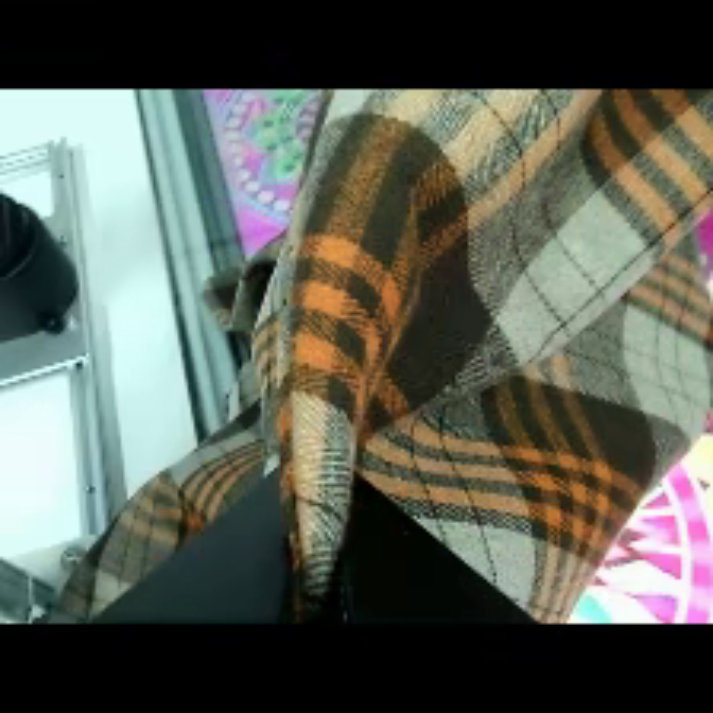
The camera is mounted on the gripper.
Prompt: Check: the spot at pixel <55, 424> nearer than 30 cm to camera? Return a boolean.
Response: false

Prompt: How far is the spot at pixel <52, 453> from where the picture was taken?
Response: around 61.5 cm

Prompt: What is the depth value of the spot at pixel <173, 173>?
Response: around 79.0 cm

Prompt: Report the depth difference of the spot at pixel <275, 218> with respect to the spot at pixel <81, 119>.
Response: around -14.1 cm

